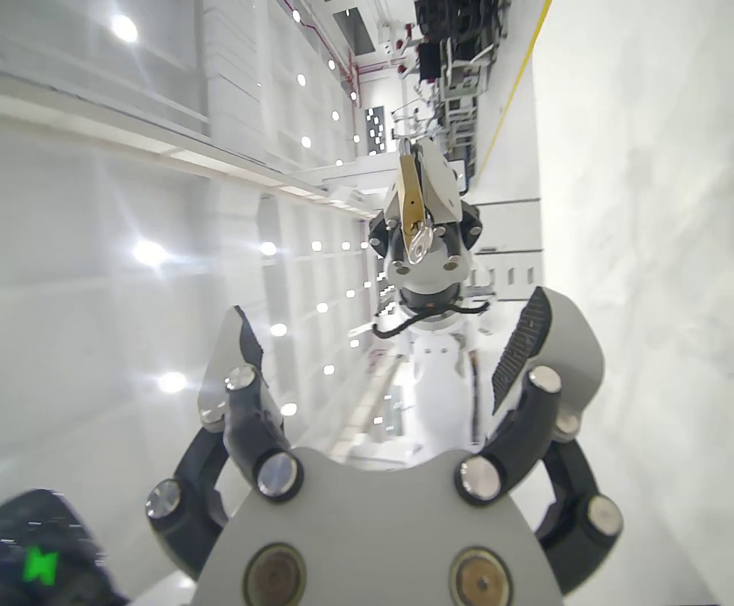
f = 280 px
From the viewpoint of this photo, point [633, 109] is 0.24 meters away.
The distance from the camera to point [245, 295] is 3.48 meters.
Measured from the camera, the closer of point [239, 147] and point [632, 360] is point [632, 360].
The scene depth at point [210, 407] is 0.08 meters.
The distance between the lens and point [459, 47] is 3.53 meters.
